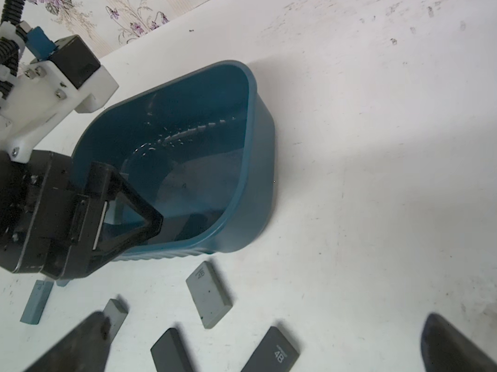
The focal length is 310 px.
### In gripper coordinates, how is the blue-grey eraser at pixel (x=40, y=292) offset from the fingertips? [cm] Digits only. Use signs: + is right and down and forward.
[-26.6, 22.1, 20.2]

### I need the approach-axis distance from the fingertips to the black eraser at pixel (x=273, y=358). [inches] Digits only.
2.8

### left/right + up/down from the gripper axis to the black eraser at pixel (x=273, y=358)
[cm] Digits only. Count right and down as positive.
[0.8, 12.7]

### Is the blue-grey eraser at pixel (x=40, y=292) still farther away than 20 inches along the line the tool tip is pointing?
no

